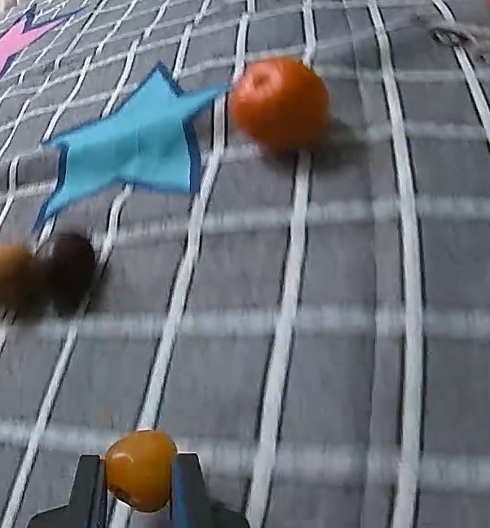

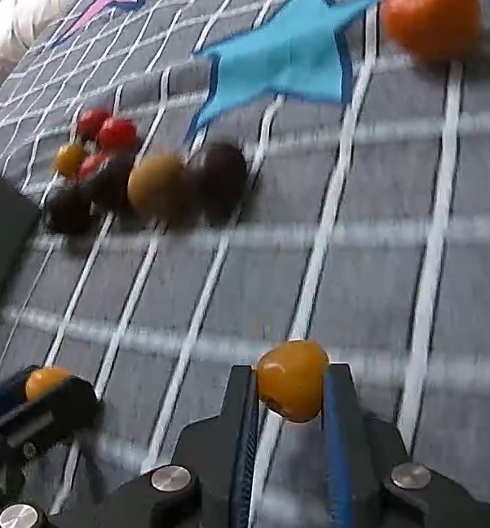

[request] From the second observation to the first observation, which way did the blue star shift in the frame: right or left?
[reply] left
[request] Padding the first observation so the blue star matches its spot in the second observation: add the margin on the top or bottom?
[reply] bottom
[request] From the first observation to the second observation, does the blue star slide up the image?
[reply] yes
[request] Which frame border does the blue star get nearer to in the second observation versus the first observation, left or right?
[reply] right
